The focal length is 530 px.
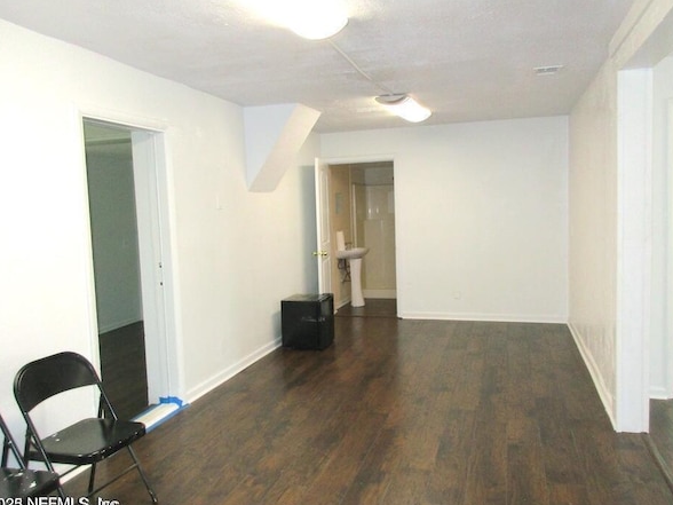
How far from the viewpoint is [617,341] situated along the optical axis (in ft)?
10.7

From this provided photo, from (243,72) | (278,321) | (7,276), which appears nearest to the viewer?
(7,276)

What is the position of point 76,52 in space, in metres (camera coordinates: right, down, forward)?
(-1.51, -1.16, 3.11)

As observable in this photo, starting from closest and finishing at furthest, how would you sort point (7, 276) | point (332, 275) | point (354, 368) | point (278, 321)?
point (7, 276), point (354, 368), point (278, 321), point (332, 275)

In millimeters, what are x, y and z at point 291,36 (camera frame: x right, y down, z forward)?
(-250, -1198, 2966)

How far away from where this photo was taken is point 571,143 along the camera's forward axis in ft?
19.6

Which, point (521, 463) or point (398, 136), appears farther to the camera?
point (398, 136)

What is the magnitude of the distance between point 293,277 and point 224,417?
2594 mm

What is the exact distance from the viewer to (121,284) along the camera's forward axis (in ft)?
23.0

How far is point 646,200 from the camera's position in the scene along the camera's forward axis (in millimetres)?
3136

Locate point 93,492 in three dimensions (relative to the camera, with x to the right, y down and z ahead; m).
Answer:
(-1.15, 1.13, 2.52)

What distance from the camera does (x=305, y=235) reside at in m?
6.64

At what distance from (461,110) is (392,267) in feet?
11.4

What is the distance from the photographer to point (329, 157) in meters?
7.07

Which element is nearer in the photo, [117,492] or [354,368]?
[117,492]

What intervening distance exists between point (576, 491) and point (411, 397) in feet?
5.03

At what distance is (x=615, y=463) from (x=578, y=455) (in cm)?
19

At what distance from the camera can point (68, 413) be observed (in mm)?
3076

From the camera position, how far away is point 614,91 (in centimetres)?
331

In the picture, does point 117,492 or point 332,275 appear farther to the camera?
point 332,275

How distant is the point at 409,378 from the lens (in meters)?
4.53

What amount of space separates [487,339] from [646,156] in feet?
9.91

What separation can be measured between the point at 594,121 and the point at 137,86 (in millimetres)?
3399
